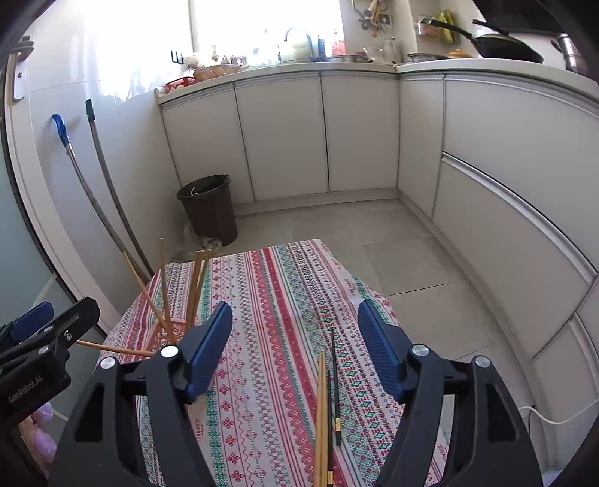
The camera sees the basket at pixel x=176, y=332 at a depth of 29.5 cm.
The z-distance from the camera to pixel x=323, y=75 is 84.9 cm.
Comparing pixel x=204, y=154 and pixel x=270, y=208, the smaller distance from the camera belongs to pixel x=204, y=154.
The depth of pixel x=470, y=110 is 47.5 cm.
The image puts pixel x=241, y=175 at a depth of 113.7 cm.
